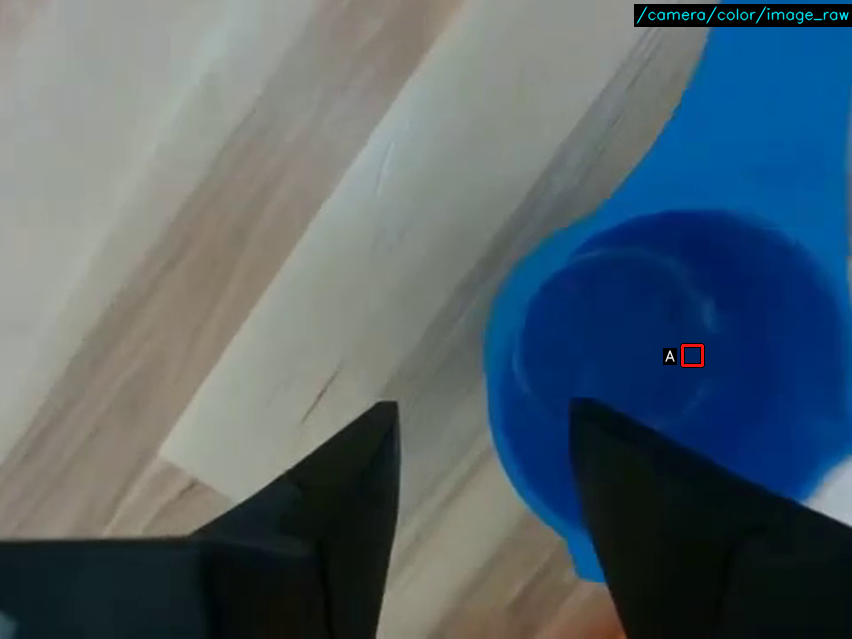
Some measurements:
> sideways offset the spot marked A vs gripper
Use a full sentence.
Centering the tool tip on the spot marked A calls for a sideways translation of 0.062 m to the right.
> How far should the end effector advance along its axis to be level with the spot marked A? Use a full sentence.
To be level with the spot marked A, the gripper must still advance 0.049 m.
